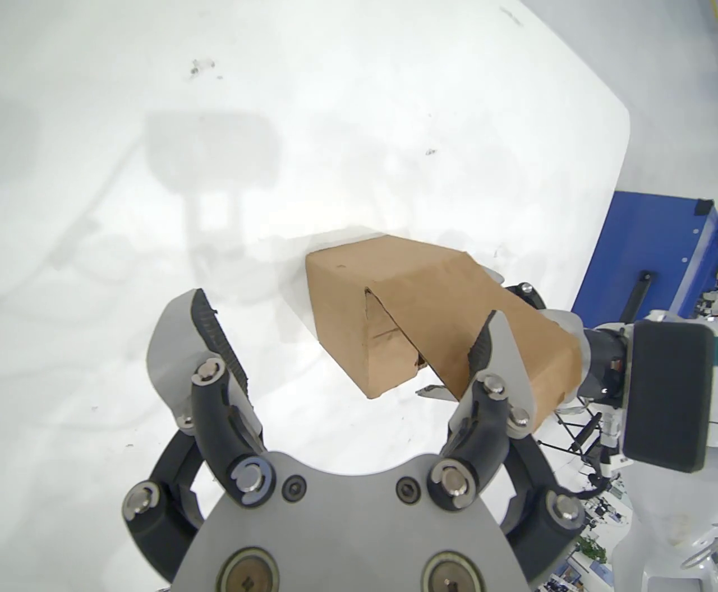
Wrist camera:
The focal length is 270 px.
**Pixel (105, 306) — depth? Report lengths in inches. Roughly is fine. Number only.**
6

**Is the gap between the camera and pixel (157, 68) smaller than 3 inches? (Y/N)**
N

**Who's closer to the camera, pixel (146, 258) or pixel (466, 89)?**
pixel (146, 258)

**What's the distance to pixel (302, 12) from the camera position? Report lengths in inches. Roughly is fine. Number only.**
6

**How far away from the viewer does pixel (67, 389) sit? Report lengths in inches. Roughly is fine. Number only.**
6

